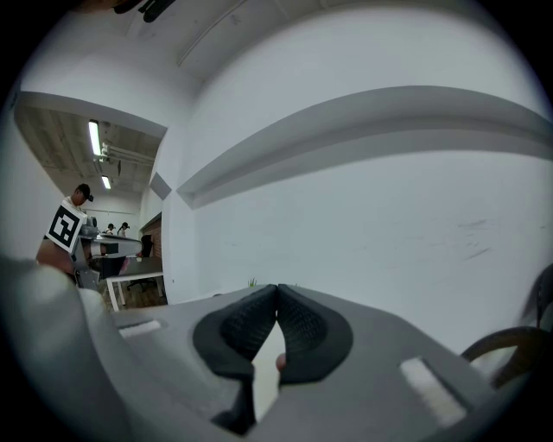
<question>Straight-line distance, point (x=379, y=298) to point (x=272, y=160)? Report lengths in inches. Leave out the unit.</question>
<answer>28.5</answer>
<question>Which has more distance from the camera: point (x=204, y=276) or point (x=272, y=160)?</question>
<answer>point (x=204, y=276)</answer>
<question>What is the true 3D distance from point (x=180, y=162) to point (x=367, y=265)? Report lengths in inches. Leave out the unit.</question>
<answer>57.1</answer>
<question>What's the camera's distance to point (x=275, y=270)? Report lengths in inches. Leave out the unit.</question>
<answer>21.9</answer>
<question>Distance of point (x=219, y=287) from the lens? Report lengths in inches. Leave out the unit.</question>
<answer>30.2</answer>
